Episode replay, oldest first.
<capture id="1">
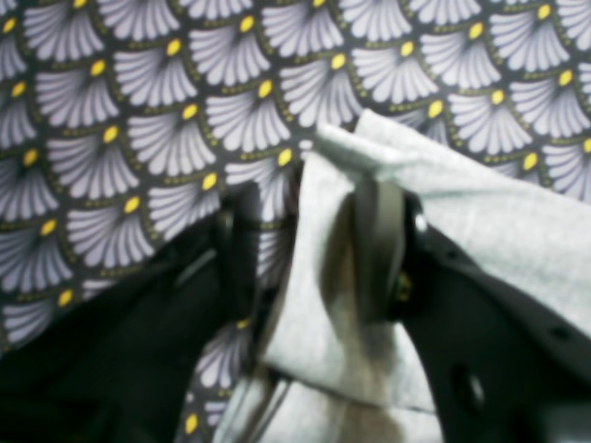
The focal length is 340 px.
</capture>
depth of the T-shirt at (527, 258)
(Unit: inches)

4.2

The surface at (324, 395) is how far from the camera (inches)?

4.6

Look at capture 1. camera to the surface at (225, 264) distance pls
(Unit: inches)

3.5

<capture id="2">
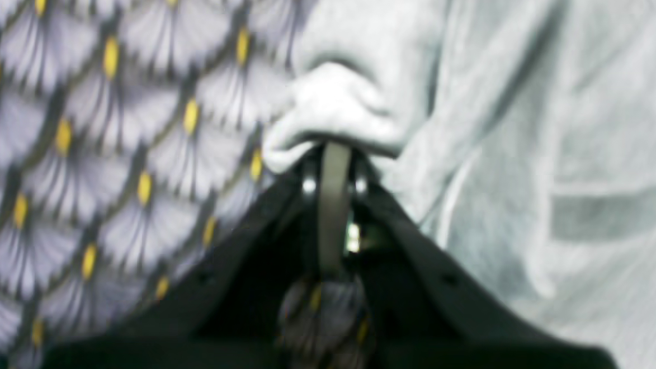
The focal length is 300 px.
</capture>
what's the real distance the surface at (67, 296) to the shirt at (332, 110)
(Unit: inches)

4.1

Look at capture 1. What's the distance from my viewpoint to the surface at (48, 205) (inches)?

4.9

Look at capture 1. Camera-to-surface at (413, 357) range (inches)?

4.2

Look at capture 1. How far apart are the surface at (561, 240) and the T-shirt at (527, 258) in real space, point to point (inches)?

0.6

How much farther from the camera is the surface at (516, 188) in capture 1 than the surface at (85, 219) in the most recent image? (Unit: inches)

0.8

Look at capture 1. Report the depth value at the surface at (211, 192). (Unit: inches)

4.9

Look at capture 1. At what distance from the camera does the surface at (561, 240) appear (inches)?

4.3

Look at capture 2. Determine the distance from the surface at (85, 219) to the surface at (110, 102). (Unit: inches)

1.5

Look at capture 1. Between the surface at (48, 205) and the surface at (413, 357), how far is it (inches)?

5.5

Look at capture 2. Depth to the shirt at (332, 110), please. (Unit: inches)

3.7

